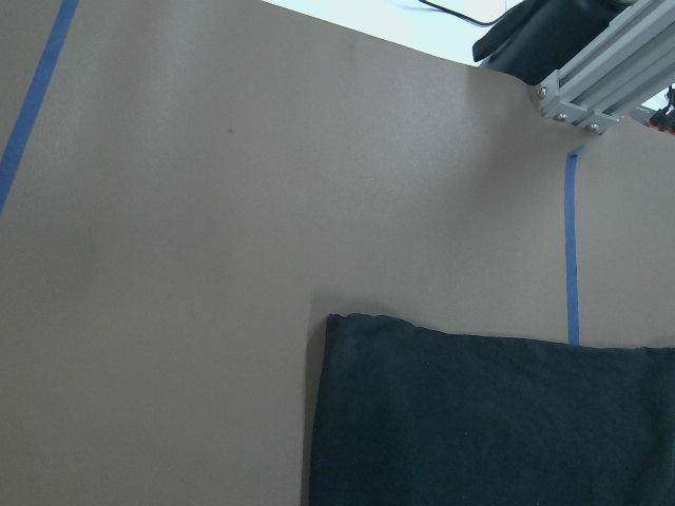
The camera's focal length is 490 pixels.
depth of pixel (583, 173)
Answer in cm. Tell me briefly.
42.2 centimeters from the camera.

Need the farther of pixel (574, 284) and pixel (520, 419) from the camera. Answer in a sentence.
Pixel (574, 284) is farther.

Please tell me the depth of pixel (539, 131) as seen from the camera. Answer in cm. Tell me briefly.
Looks like 42.0 centimeters.

